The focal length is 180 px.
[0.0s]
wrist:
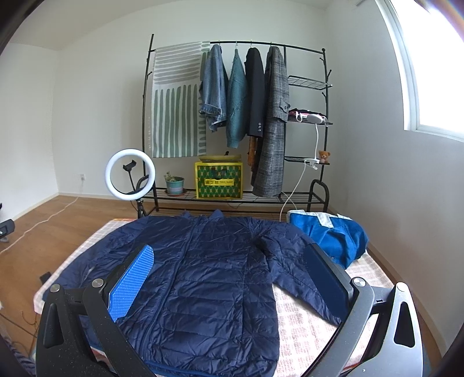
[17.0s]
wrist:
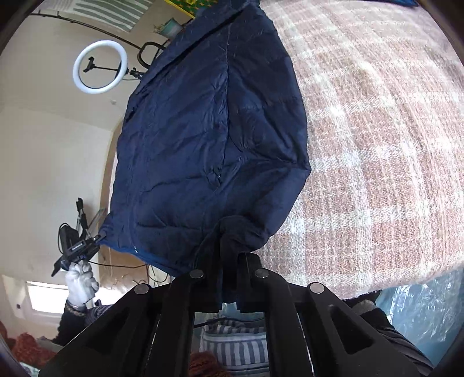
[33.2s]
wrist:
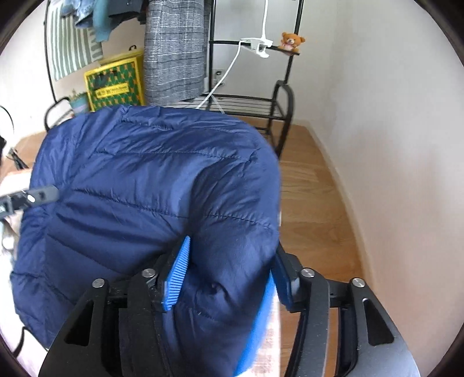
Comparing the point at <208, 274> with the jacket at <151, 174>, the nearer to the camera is the point at <208, 274>.
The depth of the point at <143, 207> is 13.4 cm.
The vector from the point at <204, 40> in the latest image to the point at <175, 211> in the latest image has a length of 68.7 cm.
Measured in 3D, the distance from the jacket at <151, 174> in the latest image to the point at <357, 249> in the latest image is 82.3 cm.
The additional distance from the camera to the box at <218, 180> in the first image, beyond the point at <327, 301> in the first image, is 117.6 cm.
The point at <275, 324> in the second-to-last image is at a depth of 4.4 cm.
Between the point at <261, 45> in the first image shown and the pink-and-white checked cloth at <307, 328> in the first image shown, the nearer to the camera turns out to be the pink-and-white checked cloth at <307, 328> in the first image shown.
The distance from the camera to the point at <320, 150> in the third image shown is 101.9 cm.
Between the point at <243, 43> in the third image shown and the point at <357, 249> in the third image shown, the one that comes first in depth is the point at <243, 43> in the third image shown.
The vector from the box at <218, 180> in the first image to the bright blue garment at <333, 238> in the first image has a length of 86.9 cm.
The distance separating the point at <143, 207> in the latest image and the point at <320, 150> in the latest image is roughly 114.1 cm.
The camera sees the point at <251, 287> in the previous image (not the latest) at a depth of 6.9 cm.
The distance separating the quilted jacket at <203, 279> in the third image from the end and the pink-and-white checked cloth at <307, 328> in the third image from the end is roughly 30.2 cm.
